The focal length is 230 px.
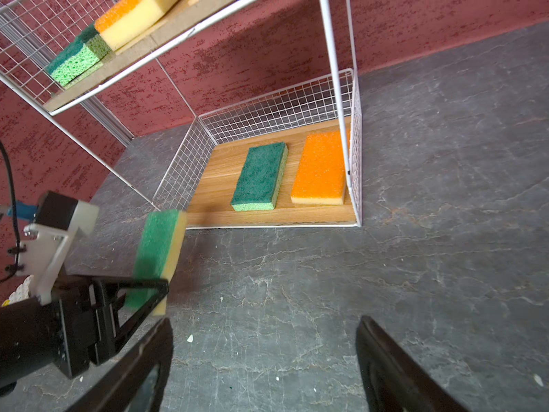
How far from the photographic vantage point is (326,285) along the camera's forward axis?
0.27 metres

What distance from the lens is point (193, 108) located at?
0.64 meters

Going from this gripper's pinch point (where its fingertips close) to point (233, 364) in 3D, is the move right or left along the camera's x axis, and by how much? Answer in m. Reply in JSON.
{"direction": "left", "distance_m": 0.040}

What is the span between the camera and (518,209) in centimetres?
24.4

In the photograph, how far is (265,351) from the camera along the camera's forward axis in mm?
260

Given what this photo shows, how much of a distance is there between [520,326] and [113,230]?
2.106ft

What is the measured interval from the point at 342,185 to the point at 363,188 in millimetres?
41

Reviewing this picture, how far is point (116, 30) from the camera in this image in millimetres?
170

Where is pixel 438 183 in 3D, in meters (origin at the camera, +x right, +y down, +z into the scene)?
(0.194, -0.026, 0.287)

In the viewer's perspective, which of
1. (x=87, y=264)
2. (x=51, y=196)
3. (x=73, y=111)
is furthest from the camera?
(x=73, y=111)

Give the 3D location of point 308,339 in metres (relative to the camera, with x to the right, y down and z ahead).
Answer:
(0.035, 0.131, 0.251)

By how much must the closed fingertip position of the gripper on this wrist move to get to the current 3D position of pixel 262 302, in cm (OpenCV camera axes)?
(-0.9, 6.4, 19.4)

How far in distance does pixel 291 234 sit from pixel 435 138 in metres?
0.23

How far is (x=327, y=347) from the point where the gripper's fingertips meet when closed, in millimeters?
179

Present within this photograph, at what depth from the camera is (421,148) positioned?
1.050 ft

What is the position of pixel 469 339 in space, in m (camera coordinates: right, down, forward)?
(0.163, 0.105, 0.208)

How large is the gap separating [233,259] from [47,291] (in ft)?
0.66

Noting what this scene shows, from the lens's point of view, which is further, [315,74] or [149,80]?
[149,80]

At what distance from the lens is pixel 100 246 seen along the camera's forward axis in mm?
490

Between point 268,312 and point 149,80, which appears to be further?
point 149,80

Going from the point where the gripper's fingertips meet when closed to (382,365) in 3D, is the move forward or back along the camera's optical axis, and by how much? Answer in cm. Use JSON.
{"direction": "back", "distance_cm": 1.7}

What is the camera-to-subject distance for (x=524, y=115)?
292mm

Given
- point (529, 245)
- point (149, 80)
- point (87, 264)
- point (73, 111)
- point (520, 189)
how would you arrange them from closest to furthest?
point (529, 245) → point (520, 189) → point (87, 264) → point (149, 80) → point (73, 111)

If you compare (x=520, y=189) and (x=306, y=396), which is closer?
(x=306, y=396)

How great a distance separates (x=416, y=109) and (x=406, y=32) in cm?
15.7

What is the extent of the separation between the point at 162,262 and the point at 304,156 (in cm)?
23.6

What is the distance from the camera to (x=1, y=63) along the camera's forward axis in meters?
0.51
